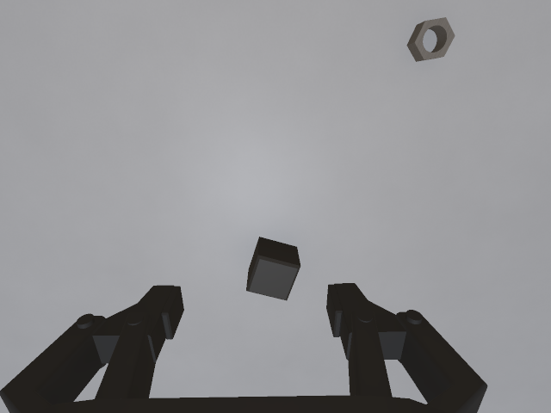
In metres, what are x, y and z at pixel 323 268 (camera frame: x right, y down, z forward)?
(0.031, 0.039, 0.186)

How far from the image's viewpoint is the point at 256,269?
0.157 m

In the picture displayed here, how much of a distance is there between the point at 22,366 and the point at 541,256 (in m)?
0.363

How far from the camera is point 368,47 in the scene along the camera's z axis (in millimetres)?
142

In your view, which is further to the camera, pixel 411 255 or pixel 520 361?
pixel 520 361

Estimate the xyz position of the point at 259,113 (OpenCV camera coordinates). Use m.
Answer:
(-0.008, -0.049, 0.152)

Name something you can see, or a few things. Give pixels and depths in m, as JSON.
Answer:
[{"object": "nut", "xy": [442, 39], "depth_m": 0.137}, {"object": "block", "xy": [273, 268], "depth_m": 0.157}]

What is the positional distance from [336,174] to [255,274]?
71 mm

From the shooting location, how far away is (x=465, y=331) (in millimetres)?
209

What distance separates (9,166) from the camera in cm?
15.8

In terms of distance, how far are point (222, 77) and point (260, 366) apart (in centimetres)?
19.6

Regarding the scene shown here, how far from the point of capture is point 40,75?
0.143 metres

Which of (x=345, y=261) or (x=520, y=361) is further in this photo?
(x=520, y=361)

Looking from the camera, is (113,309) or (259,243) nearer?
(259,243)

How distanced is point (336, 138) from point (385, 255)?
82 mm

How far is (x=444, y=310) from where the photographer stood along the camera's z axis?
0.660 ft

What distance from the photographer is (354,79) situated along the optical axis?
14.7cm

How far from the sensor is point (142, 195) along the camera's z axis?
0.166 metres
